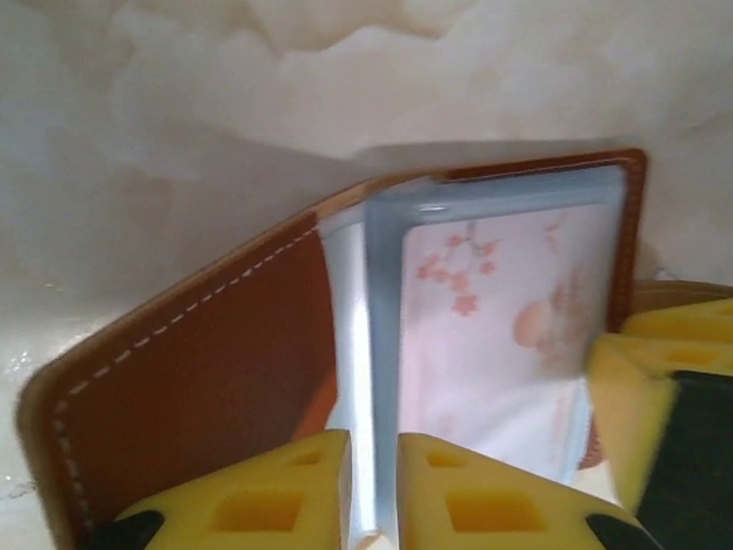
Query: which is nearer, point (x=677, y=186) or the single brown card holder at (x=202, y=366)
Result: It looks like the single brown card holder at (x=202, y=366) is nearer.
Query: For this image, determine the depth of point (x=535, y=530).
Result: Somewhere near 67 mm.
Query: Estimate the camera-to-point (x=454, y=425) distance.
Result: Close to 134 mm.
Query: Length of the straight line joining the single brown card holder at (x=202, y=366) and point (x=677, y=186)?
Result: I get 138 mm.
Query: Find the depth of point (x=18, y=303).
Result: The depth is 106 mm.
